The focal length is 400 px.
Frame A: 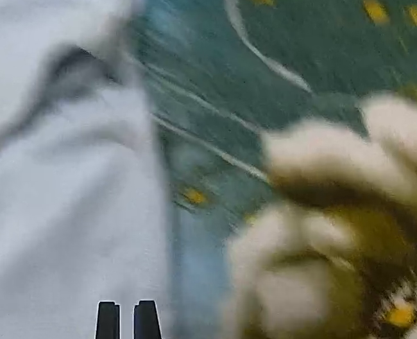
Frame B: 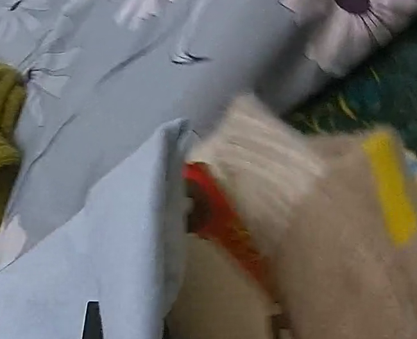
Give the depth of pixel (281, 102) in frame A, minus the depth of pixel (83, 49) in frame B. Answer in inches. -8.9 inches
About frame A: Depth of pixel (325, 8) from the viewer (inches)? 6.7 inches
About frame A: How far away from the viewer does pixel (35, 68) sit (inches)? 7.7 inches
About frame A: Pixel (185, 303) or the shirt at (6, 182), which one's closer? pixel (185, 303)
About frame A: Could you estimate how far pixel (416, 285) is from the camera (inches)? 5.7 inches
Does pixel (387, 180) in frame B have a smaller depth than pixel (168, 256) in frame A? yes
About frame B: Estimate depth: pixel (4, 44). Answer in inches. 23.9 inches
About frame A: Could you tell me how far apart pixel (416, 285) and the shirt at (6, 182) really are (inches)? 8.5 inches
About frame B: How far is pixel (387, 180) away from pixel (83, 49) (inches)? 13.6 inches
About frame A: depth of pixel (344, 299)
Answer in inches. 6.1 inches
